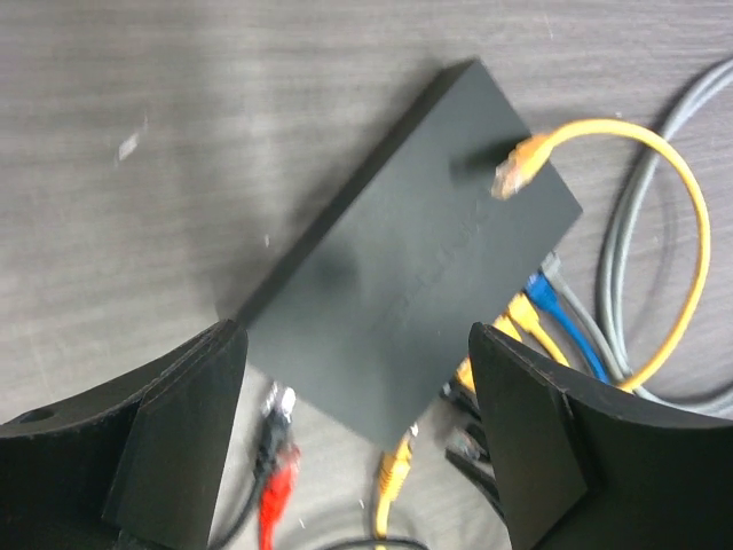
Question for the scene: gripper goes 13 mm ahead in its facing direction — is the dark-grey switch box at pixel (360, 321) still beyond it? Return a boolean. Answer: True
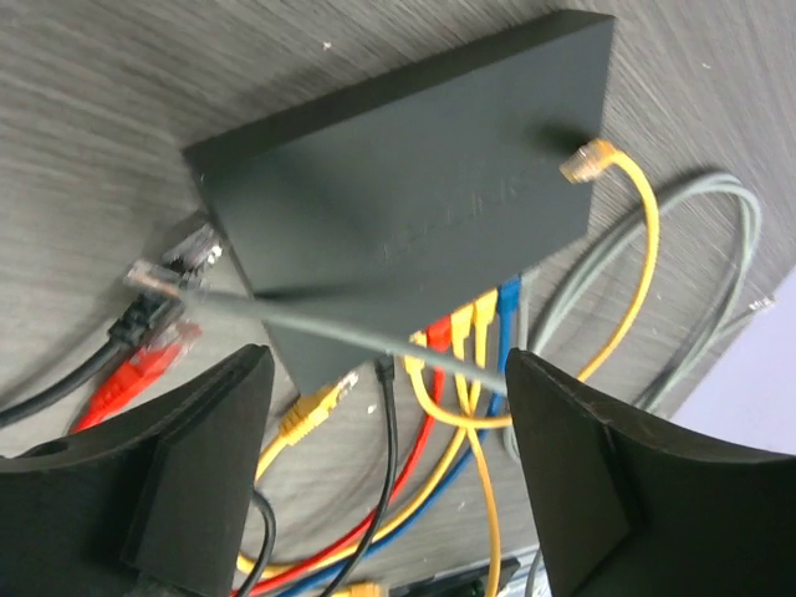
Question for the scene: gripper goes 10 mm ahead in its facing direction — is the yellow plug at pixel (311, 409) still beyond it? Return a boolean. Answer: True
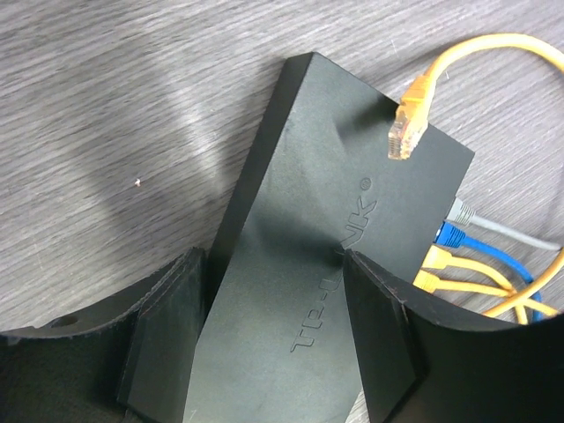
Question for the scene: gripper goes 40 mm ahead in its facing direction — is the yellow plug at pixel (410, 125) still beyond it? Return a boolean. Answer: False
